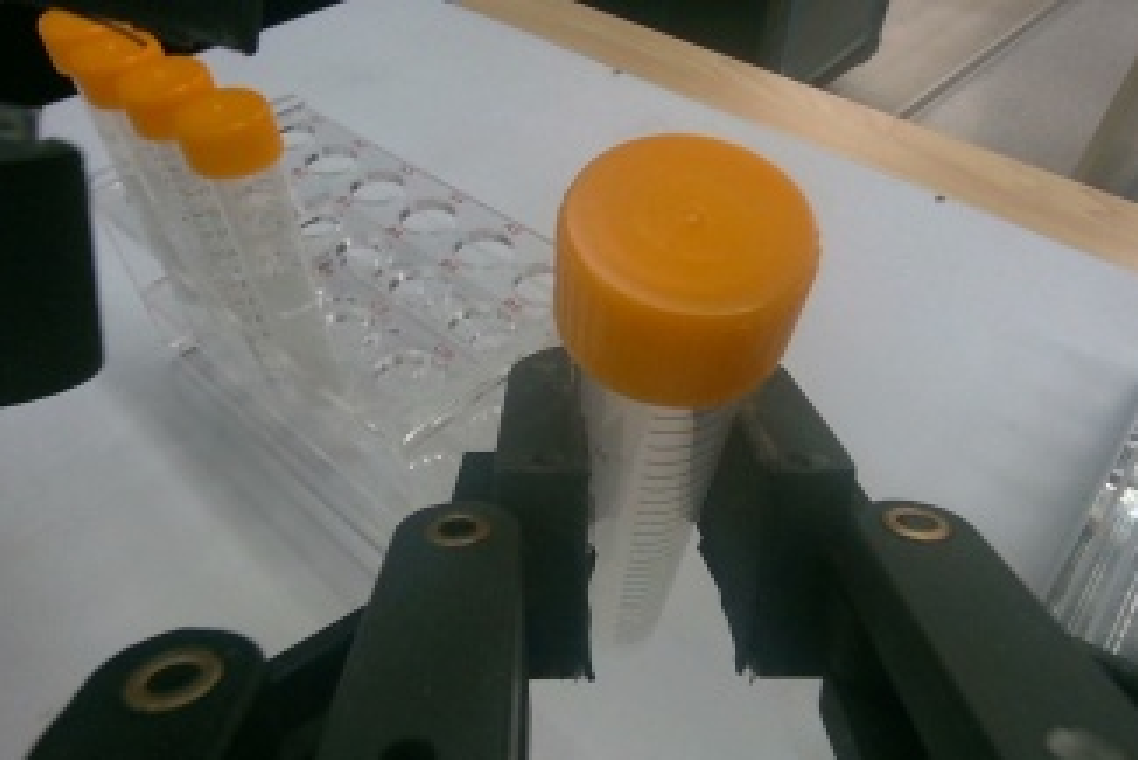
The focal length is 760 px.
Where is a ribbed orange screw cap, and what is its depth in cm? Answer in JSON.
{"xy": [688, 236], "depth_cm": 6.2}
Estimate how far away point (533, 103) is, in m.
0.419
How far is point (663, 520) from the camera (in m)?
0.092
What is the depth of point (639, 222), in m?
0.063
